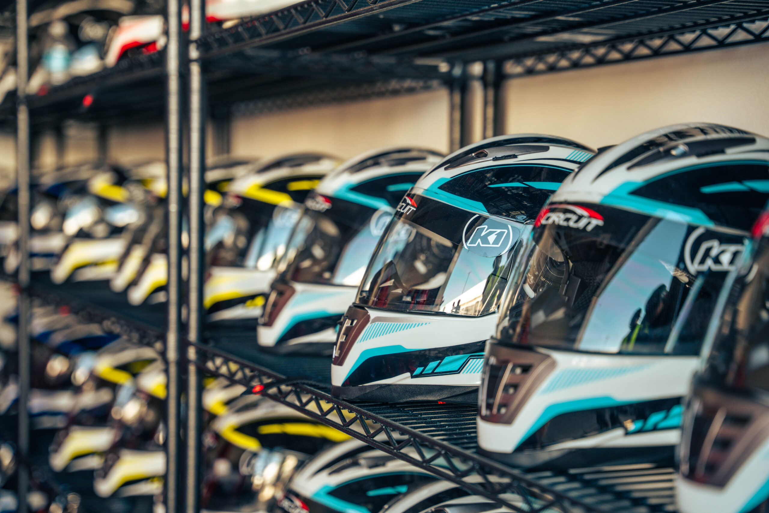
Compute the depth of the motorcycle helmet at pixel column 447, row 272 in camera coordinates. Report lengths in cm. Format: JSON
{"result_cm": 104.4}
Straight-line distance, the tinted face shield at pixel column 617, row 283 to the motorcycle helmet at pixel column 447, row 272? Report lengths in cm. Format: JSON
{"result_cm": 22.0}
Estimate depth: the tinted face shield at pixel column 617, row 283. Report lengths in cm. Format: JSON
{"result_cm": 86.8}
